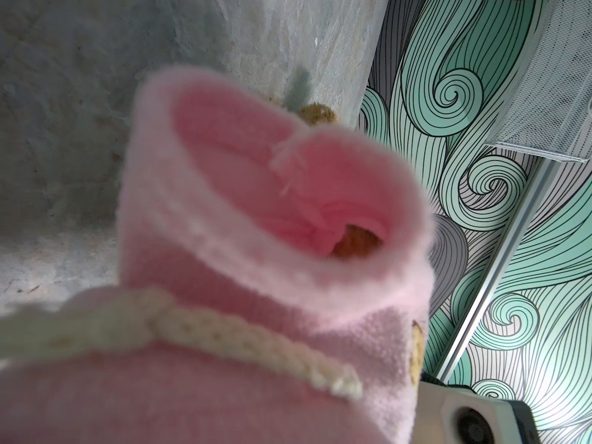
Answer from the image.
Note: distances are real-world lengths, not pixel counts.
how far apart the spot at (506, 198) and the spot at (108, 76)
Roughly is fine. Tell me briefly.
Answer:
Just about 0.74 meters.
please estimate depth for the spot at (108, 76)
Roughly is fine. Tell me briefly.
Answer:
It's roughly 0.12 meters from the lens.
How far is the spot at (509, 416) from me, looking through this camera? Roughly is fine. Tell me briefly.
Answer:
It's about 0.12 meters away.
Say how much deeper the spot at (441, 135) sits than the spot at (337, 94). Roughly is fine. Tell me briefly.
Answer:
About 0.19 meters.
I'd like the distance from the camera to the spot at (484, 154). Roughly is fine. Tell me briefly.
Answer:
0.58 meters.
